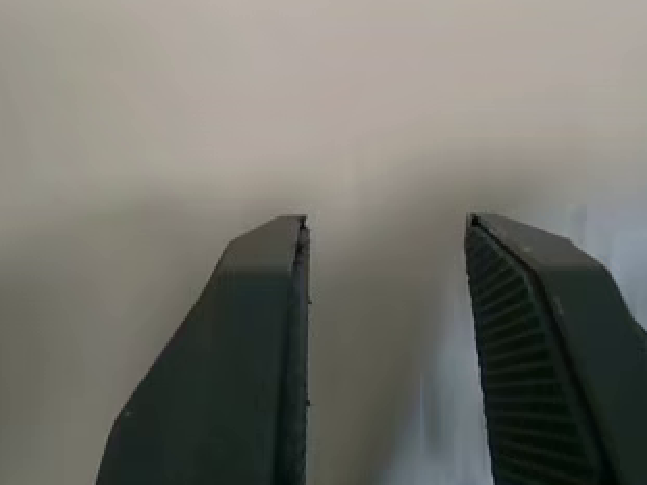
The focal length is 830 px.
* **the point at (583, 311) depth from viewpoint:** 7.1 cm
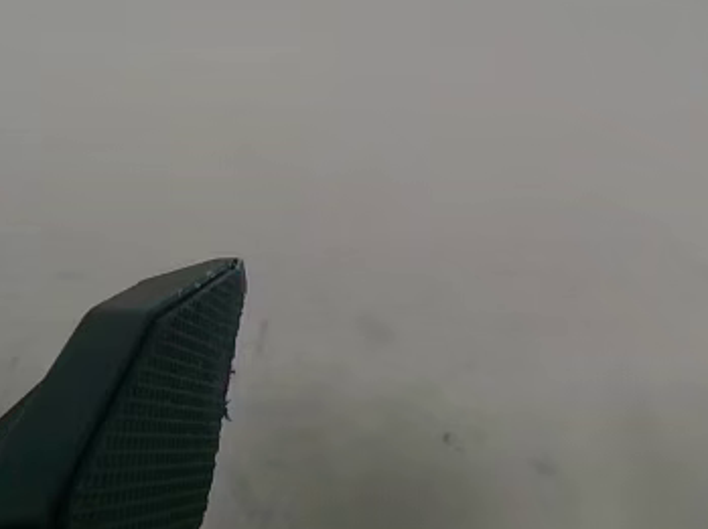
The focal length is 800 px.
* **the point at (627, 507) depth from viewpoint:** 14.3 cm
